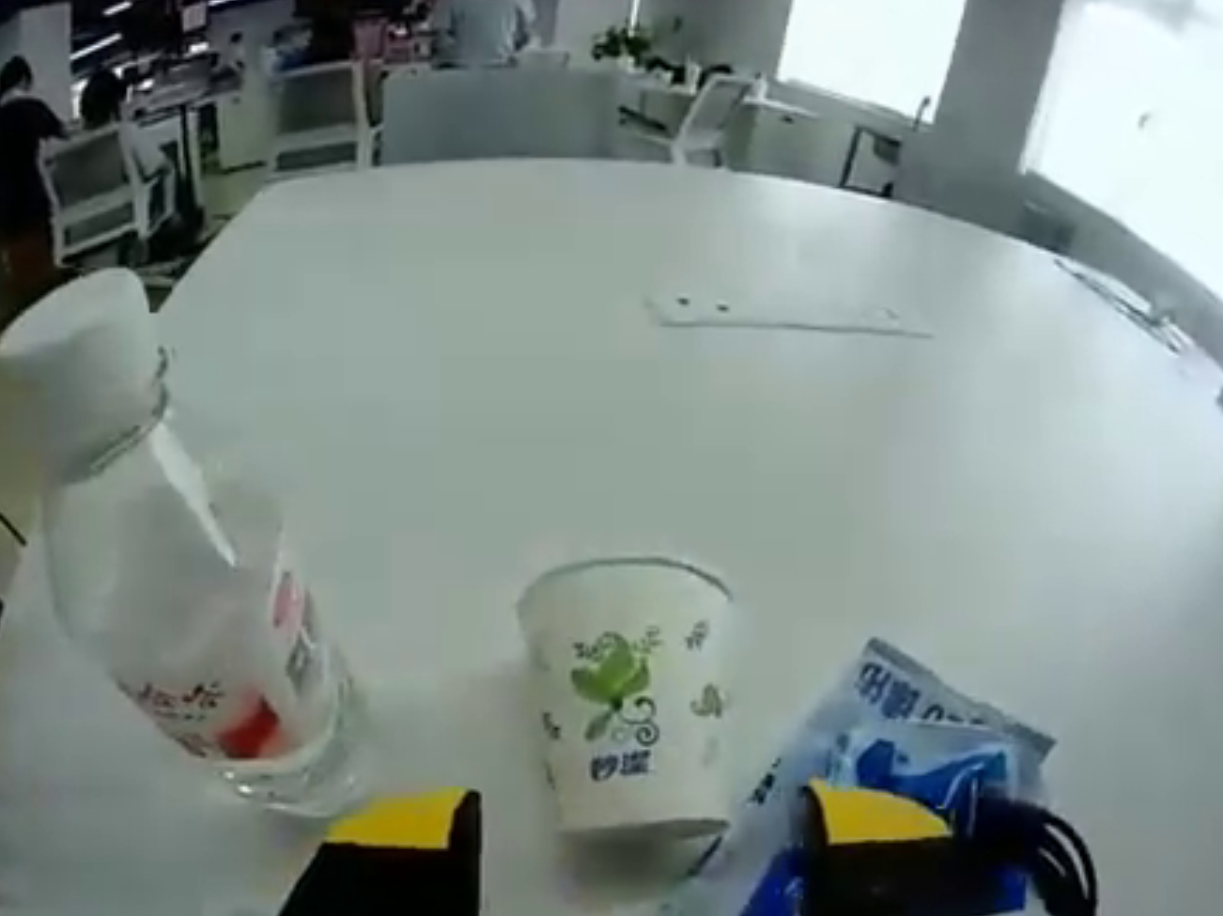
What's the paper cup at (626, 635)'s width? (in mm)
A grasp on the paper cup at (626, 635) requires a jaw opening of about 57 millimeters.
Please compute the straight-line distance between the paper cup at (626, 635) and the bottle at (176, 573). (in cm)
Taking depth into account, the paper cup at (626, 635) and the bottle at (176, 573) are 11.9 centimeters apart.
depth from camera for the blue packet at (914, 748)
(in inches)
Measured from the camera, the blue packet at (914, 748) is 7.2 inches away.
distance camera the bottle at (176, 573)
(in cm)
The camera is separated from the bottle at (176, 573) by 8.4 centimeters.
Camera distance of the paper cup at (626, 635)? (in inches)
The estimated depth of the paper cup at (626, 635) from the camera is 6.6 inches.
